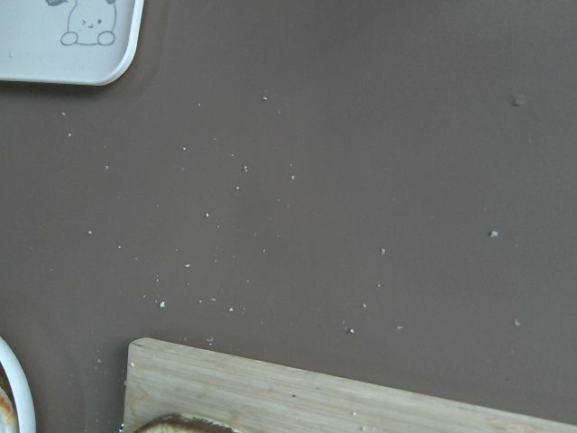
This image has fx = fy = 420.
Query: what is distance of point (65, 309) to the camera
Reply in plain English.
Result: Approximately 34.7cm.
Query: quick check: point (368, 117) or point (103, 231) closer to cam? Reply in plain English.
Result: point (368, 117)
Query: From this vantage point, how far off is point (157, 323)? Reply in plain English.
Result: Close to 31.4cm.
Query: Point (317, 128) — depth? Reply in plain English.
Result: The camera is 27.7cm from point (317, 128).
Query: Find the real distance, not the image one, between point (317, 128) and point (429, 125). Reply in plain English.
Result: Straight line: 7.1cm.
